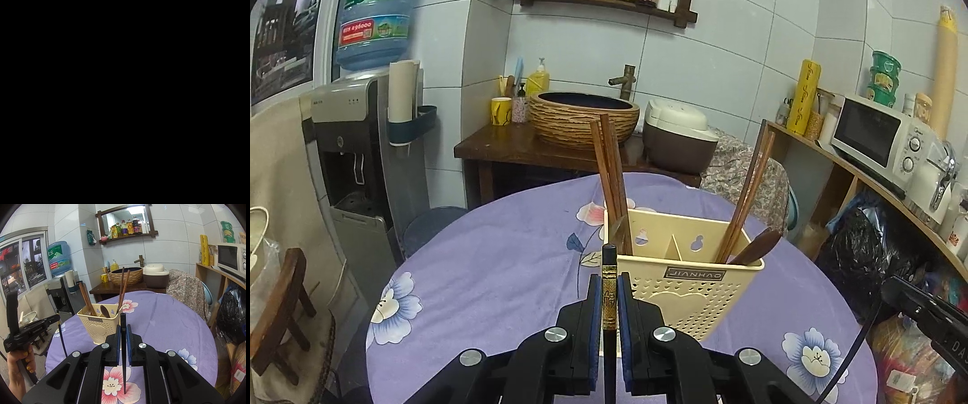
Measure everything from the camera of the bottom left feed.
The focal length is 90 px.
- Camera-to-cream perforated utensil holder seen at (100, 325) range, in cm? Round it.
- 27cm
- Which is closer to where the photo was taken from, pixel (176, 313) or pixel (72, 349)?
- pixel (72, 349)
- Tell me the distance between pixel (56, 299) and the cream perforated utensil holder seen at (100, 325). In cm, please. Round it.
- 104cm
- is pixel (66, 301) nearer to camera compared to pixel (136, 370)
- no
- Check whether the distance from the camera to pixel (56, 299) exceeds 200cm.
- no
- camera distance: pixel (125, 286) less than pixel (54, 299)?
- yes
